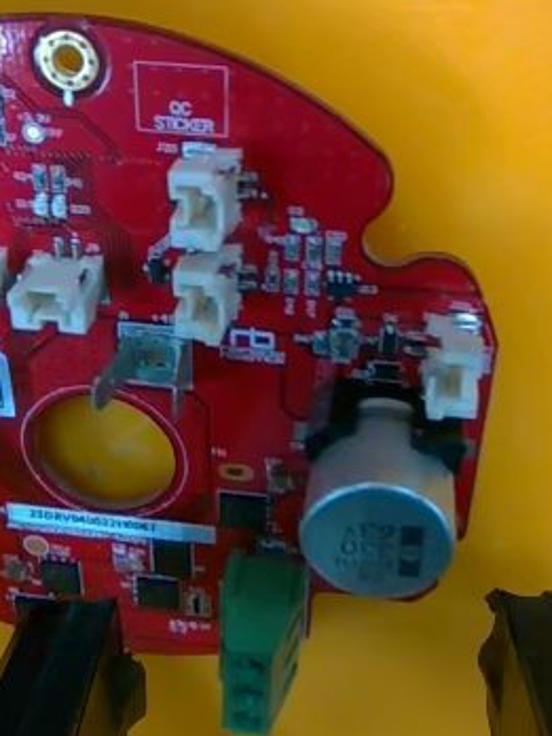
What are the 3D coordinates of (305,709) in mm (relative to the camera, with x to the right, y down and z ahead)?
(5, 50, 134)

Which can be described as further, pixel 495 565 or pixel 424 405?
pixel 495 565

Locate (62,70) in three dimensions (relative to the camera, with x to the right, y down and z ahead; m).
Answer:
(-0.021, -0.030, 0.080)

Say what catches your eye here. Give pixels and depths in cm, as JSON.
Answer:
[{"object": "round red circuit board", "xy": [144, 292], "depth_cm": 9.3}]

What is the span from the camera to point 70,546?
0.383 feet

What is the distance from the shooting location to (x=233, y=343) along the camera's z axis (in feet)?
0.317

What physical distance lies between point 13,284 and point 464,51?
0.057 metres

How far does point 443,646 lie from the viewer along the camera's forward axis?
4.93 inches

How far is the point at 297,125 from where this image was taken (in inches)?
3.20

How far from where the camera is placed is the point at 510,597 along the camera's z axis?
103 mm

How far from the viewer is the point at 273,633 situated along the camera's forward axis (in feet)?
0.350

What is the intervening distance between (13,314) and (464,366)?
0.156 ft

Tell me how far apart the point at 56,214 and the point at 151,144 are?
0.045 feet

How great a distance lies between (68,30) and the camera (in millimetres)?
78

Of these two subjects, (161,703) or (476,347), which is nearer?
(476,347)

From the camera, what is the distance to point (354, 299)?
0.092m

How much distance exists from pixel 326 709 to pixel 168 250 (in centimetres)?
7.9
